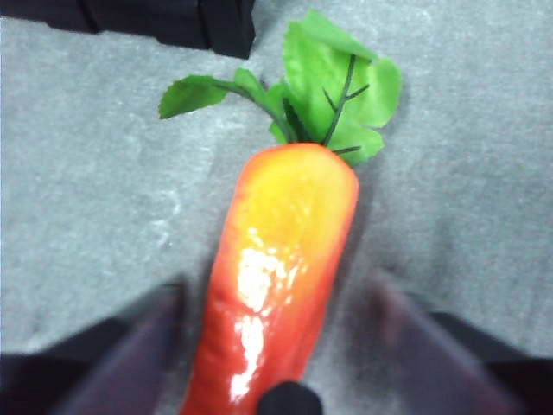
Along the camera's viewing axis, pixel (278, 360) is 10.4 cm out.
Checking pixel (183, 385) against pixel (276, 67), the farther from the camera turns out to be pixel (276, 67).
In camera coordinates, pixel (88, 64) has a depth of 17.8 cm.
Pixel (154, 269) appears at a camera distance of 14.5 cm.
